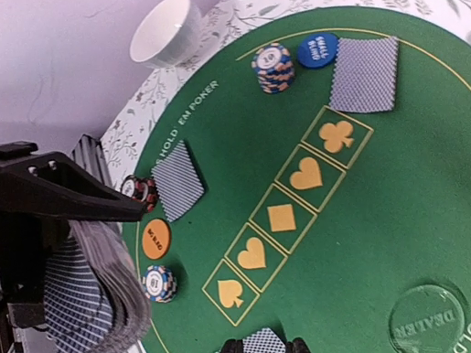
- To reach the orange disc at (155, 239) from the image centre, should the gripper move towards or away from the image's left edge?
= towards
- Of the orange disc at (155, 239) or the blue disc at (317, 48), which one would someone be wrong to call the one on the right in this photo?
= the orange disc
